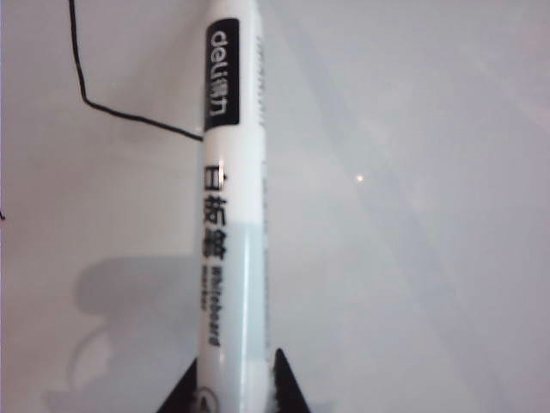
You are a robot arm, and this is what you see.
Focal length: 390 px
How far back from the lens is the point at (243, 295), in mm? Roughly 80 mm.
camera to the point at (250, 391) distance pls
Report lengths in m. Roughly 0.075 m.
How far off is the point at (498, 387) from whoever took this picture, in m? Roughly 0.217 m.
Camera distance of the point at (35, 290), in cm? Roughly 21.3 cm.
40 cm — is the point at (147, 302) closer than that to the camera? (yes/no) Yes.
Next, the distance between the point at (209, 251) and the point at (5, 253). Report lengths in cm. Roughly 17.8 cm.
